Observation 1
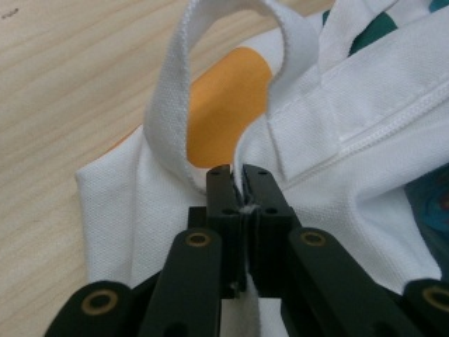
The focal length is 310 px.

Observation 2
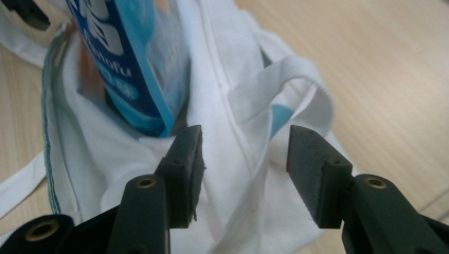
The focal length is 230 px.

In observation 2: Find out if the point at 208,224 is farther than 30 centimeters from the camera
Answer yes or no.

no

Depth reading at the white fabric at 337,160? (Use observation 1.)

12.5 centimeters

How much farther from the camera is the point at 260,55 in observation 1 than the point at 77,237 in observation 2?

9.0 centimeters

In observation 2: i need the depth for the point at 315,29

29.7 centimeters

